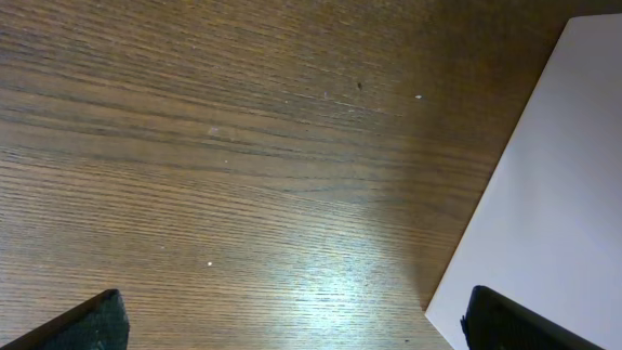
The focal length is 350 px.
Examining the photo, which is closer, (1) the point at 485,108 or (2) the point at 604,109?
(2) the point at 604,109

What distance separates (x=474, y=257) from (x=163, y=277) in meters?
0.171

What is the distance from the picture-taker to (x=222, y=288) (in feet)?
0.586

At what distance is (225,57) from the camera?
14.3 cm

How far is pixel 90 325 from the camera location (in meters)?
0.076

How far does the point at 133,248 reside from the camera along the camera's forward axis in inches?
6.18

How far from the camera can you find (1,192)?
0.435 feet

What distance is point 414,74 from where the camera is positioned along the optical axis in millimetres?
172

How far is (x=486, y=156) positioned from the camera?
8.02 inches

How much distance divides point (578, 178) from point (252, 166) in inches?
5.93

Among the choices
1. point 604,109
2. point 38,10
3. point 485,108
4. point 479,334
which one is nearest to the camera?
point 479,334

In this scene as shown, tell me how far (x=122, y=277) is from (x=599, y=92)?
23.8cm

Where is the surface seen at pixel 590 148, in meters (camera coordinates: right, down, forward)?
(0.128, -0.012, 0.164)

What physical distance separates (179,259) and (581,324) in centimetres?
18.0

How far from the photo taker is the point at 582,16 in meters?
0.185

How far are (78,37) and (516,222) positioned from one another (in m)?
0.216

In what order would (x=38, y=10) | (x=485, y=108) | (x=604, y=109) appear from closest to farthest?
(x=38, y=10), (x=604, y=109), (x=485, y=108)

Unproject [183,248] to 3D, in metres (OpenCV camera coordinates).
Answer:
(-0.061, 0.035, 0.165)

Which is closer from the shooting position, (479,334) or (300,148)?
(479,334)

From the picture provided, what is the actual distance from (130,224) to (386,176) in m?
0.127

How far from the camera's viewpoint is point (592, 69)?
17.3 cm

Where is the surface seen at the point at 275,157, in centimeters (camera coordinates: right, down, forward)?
(-1.7, -0.8, 16.4)

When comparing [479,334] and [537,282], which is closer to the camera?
[479,334]
